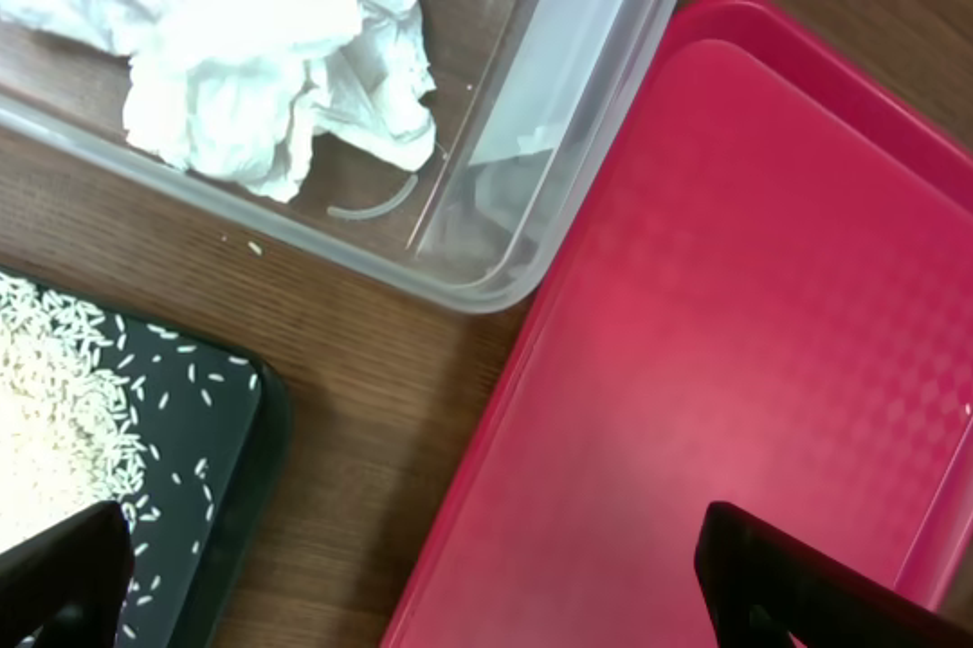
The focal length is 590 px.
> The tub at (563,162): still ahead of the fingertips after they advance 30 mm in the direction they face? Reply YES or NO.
YES
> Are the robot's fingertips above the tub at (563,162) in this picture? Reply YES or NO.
NO
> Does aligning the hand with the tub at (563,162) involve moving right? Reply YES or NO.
YES
